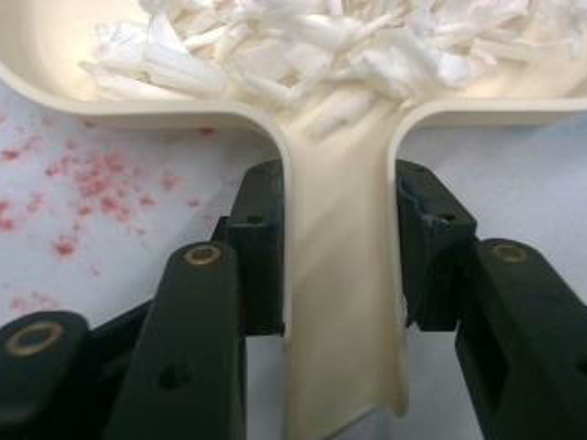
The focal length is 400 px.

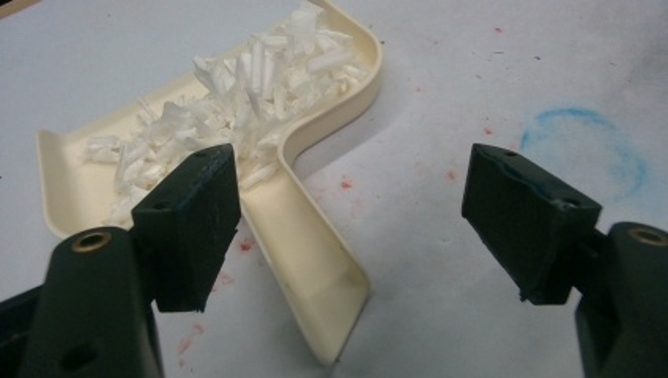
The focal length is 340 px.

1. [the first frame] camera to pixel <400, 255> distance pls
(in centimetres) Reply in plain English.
8.9 centimetres.
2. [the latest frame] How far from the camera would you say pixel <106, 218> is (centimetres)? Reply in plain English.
Approximately 16.7 centimetres.
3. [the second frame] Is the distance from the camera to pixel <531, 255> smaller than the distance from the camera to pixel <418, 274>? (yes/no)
Yes.
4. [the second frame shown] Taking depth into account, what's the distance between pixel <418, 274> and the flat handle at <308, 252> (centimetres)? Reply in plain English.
roughly 4.4 centimetres
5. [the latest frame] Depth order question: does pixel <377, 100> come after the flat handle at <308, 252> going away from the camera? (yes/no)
Yes.
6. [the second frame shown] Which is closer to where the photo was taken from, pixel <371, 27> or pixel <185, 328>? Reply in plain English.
Going with pixel <185, 328>.
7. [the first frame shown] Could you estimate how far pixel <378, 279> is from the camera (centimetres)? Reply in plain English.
9.9 centimetres, roughly.
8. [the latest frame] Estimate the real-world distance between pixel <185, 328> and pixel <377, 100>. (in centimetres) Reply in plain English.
It's about 13.6 centimetres.
